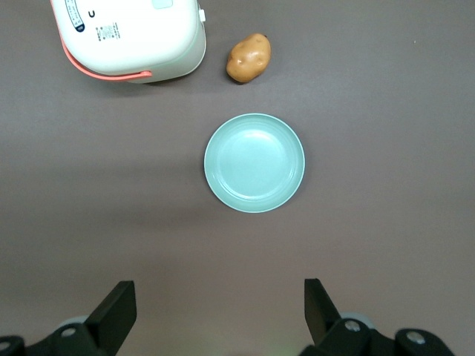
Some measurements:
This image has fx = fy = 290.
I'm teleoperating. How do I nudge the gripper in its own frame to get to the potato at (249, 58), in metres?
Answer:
right: 0.023 m, up: 0.218 m and forward: 0.374 m
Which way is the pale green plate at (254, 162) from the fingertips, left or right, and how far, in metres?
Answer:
right: 0.036 m
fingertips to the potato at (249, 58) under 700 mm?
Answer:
yes
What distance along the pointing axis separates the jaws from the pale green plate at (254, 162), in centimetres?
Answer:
~42.8 cm
